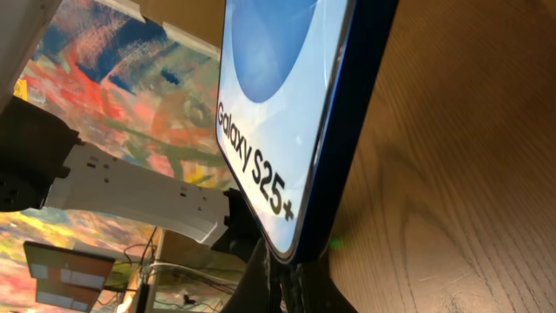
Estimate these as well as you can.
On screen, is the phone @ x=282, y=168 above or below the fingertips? The phone @ x=282, y=168 appears above the fingertips in the photo.
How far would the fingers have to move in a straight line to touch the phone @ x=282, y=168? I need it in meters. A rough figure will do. 0.05 m in a straight line.
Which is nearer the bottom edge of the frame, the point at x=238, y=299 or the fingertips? The point at x=238, y=299 is nearer the bottom of the frame than the fingertips.
